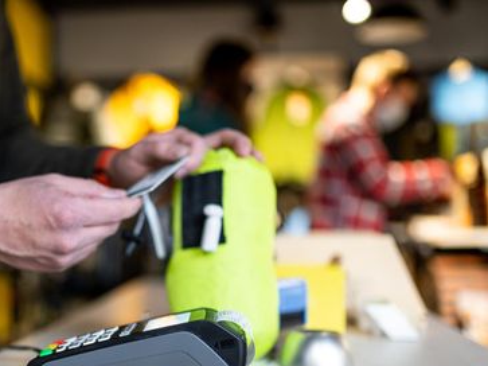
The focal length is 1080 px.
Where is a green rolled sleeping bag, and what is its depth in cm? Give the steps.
Location: (234, 248)
Endpoints: (215, 151), (256, 355)
Size in the image = √((256 − 215)² + (355 − 151)²) = 208 px
Actual size ≈ 23.6 cm
Depth = focal length × actual size / size in the image = 1080 × 23.6 / 208 = 122.5 cm
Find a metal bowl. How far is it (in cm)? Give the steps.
Location: (313, 351)
Endpoints: (278, 347), (350, 355)
Size in the image = √((350 − 278)² + (355 − 347)²) = 72 px
Actual size ≈ 8.0 cm
Depth = focal length × actual size / size in the image = 1080 × 8.0 / 72 = 120.0 cm
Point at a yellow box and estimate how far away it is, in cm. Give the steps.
Location: (321, 294)
Endpoints: (304, 265), (343, 333)
Size in the image = √((343 − 304)² + (333 − 265)²) = 78 px
Actual size ≈ 10.1 cm
Depth = focal length × actual size / size in the image = 1080 × 10.1 / 78 = 139.8 cm
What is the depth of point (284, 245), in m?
1.702
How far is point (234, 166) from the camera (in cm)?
123.9
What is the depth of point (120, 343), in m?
1.075
